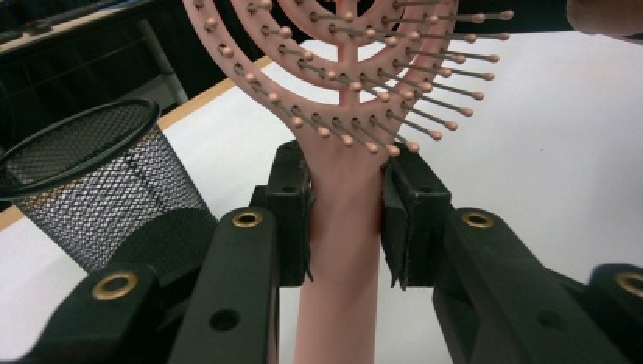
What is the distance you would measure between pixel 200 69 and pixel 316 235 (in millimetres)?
1888

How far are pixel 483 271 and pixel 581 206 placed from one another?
0.179 m

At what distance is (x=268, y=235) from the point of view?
71 millimetres

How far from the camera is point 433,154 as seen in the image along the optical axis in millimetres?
260

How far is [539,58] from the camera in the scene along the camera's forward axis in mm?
345

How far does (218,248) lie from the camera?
6.7cm

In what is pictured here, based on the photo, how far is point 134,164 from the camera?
0.167m

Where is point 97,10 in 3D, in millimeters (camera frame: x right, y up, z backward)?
(-805, 618, -1202)

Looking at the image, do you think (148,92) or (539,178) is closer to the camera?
(539,178)

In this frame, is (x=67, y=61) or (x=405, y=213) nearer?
(x=405, y=213)

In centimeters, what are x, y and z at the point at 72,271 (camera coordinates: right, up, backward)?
(-18.4, -6.6, -24.8)

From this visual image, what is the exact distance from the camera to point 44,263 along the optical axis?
26.3cm

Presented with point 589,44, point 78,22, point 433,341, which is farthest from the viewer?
point 78,22

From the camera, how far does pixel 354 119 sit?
91mm

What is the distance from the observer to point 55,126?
0.203 m

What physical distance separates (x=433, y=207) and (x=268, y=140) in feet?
0.889

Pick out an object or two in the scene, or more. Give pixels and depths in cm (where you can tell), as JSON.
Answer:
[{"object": "hairbrush", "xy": [344, 151], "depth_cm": 9.2}, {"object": "mesh cup", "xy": [91, 189]}]

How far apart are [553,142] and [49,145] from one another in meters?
0.329
